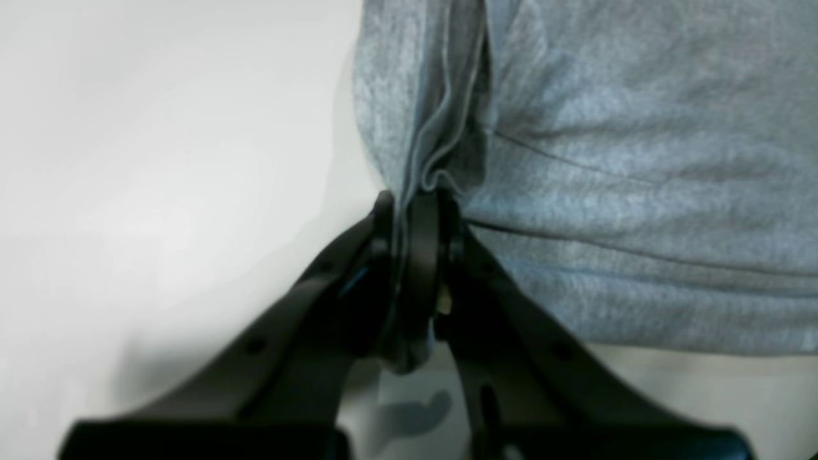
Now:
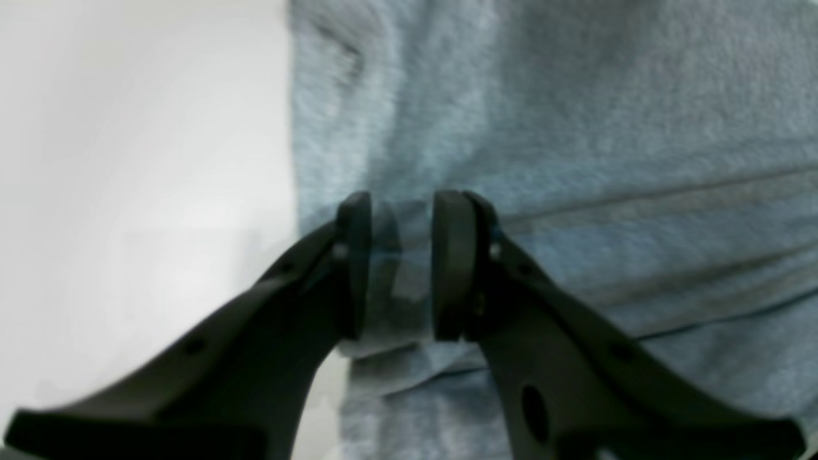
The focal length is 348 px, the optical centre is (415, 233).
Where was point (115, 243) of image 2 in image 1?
out of view
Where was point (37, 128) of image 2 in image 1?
out of view
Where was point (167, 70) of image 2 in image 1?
out of view
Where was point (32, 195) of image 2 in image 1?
out of view
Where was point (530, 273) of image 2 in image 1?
on the gripper
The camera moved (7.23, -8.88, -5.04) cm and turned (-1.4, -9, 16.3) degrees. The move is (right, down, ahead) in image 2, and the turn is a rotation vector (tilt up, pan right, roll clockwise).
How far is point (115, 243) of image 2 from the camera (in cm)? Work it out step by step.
Match in image 1: out of view, so can't triangulate
Depth by eye ≈ 13.1 cm
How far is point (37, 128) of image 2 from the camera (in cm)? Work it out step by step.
Match in image 1: out of view, so can't triangulate
Depth by eye ≈ 12.2 cm
